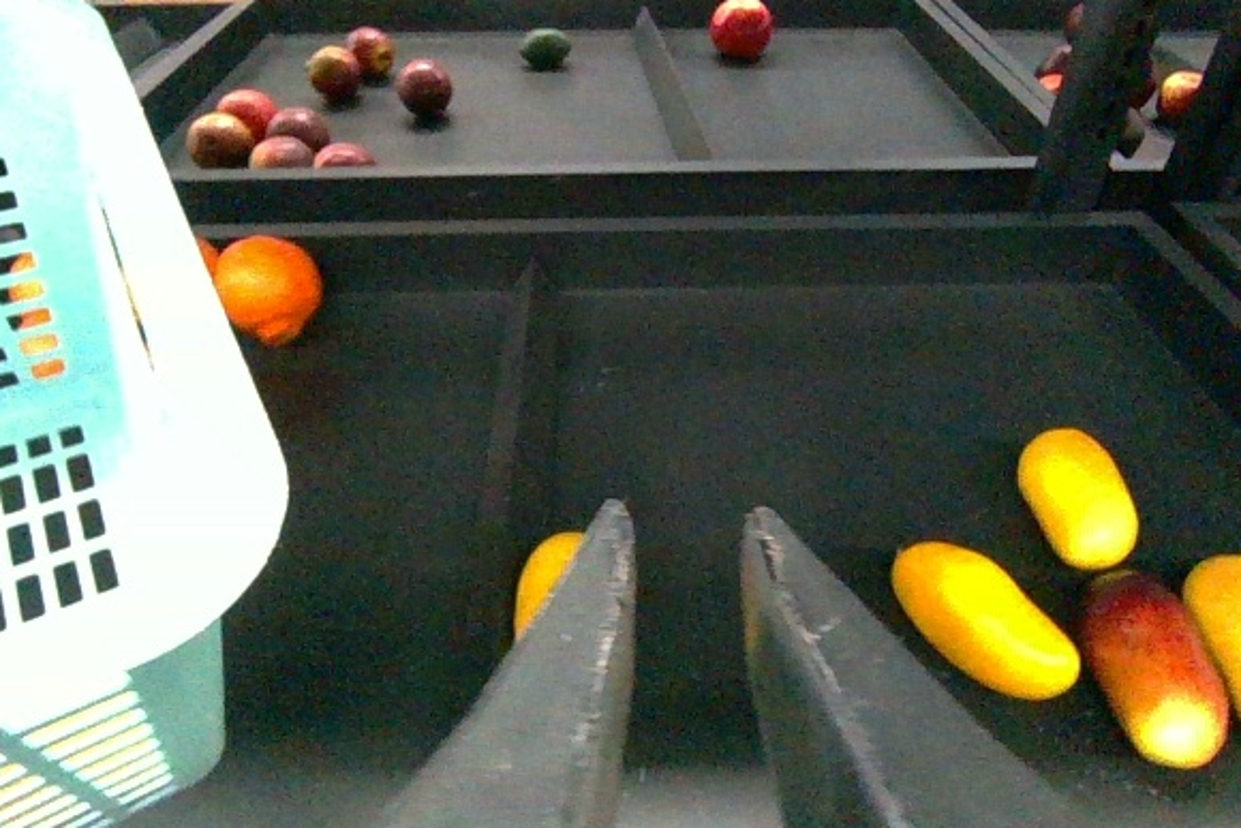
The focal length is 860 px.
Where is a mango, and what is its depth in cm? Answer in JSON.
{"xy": [963, 602], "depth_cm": 51.1}
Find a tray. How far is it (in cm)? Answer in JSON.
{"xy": [948, 114], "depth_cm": 123.7}
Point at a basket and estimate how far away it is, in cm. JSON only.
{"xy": [108, 471], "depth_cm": 40.3}
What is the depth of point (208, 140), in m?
1.048
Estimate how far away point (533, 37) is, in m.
1.416
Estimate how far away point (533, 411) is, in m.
0.703
